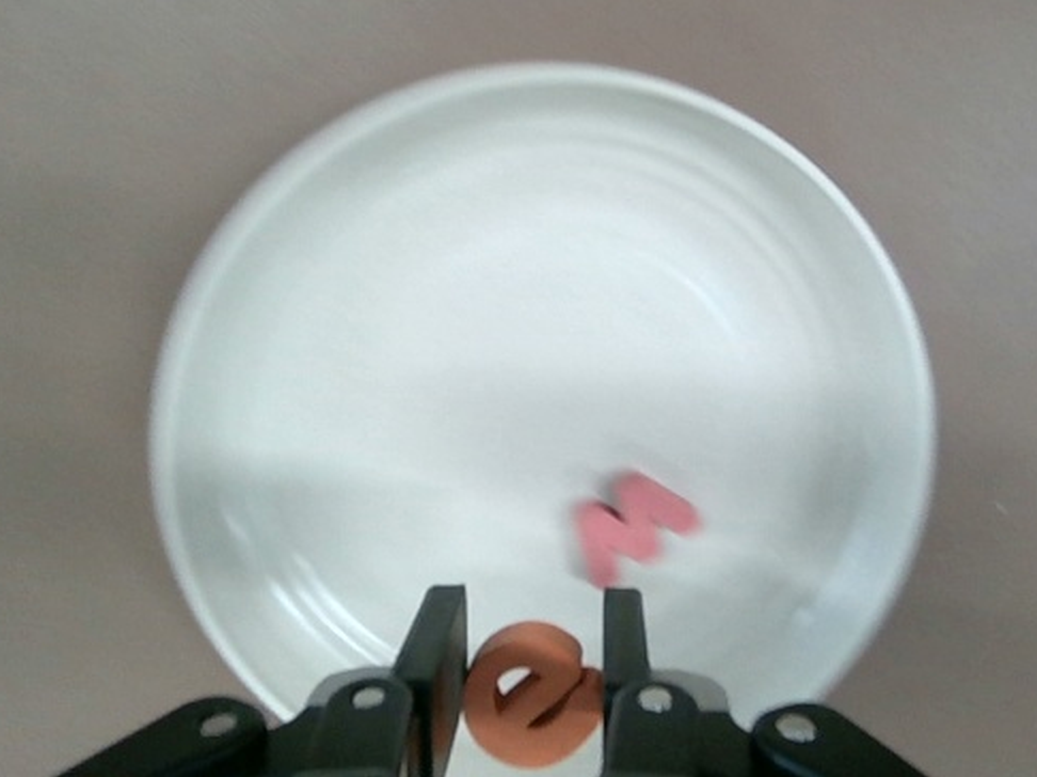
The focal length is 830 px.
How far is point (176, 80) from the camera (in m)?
0.210
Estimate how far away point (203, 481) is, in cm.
20.9
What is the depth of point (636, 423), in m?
0.233
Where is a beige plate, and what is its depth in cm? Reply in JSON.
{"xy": [438, 295], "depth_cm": 22.1}
